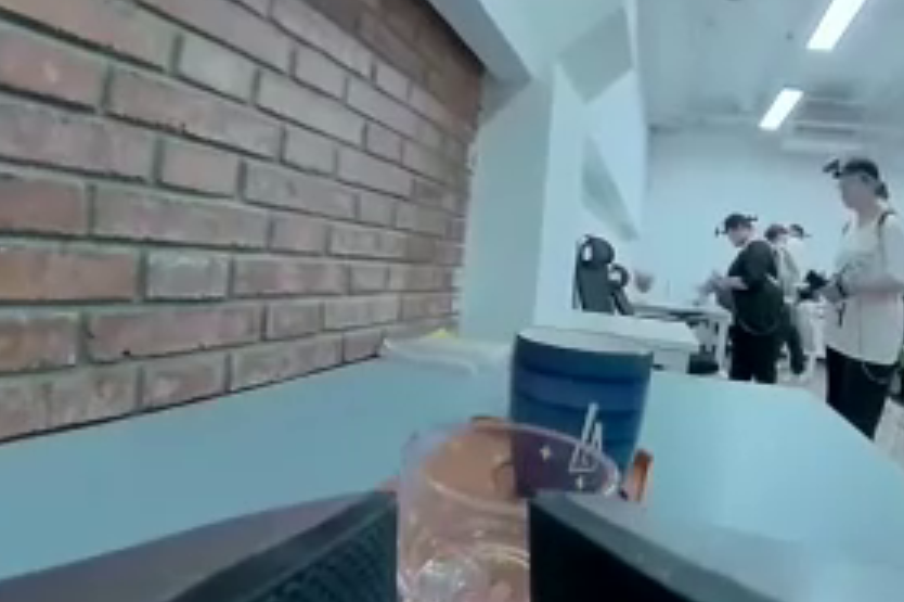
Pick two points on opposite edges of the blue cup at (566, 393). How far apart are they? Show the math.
Physical size ≈ 6.6 cm
Endpoints: (510, 382), (641, 408)
Size in pixels = √((641 - 510)² + (408 - 382)²) = 134 px
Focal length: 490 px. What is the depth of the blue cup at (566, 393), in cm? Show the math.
Distance = focal length × physical size / size in pixels = 490 × 6.6 / 134 = 24.1 cm
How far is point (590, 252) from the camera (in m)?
2.64
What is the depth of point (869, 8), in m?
2.69
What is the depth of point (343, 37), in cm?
68.8
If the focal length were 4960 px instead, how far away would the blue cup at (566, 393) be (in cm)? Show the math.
Distance = focal length × physical size / size in pixels = 4960 × 6.6 / 134 = 244.3 cm
